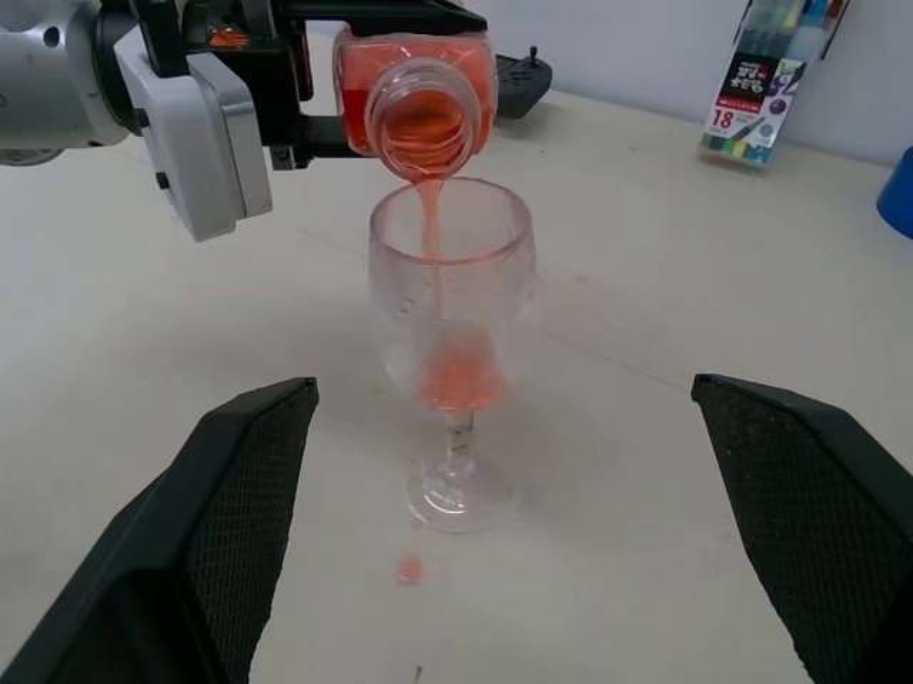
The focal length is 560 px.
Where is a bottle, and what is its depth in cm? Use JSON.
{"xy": [417, 96], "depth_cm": 18.9}
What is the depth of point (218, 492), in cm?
6.4
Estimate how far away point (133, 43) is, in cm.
18.0
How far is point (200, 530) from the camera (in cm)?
6.0
